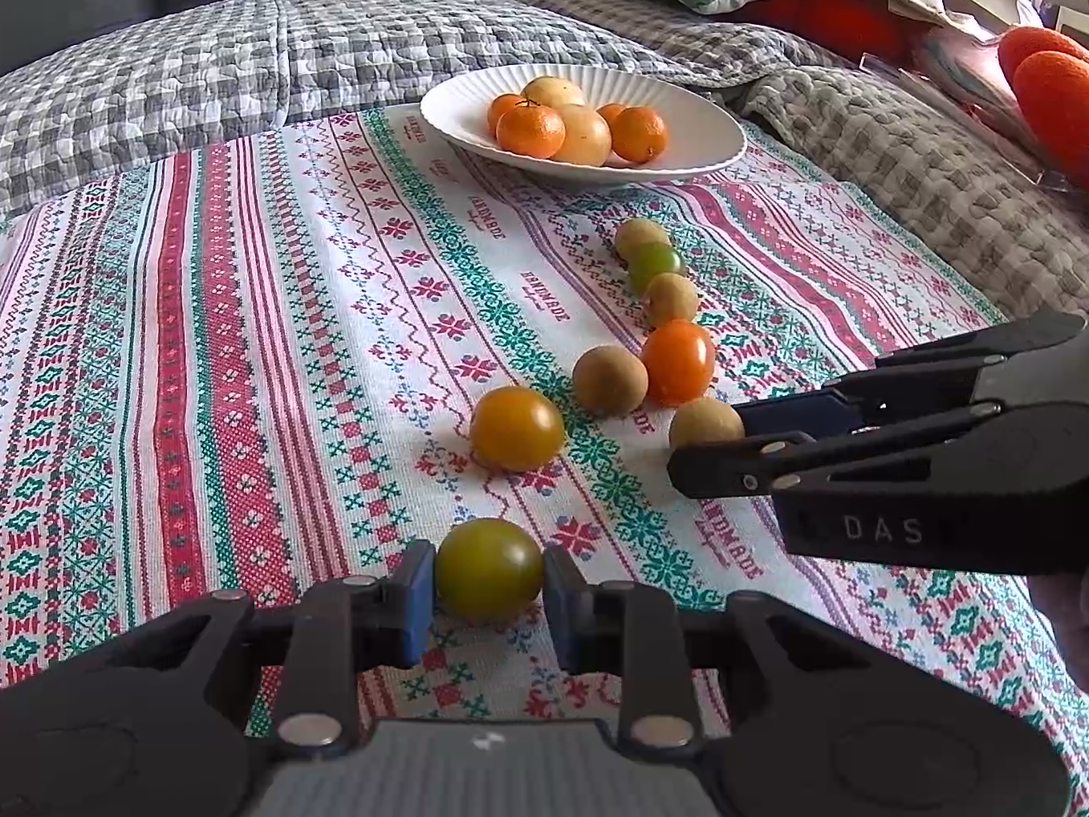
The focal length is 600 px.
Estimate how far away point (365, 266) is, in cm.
28.3
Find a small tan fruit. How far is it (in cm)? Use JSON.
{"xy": [610, 379], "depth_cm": 21.4}
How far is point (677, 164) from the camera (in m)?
0.343
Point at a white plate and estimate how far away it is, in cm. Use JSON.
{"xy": [708, 140], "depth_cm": 34.9}
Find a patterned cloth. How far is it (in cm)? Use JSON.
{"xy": [222, 364], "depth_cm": 23.6}
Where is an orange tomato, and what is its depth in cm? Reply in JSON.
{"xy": [676, 357], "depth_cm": 21.8}
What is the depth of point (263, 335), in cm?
24.3
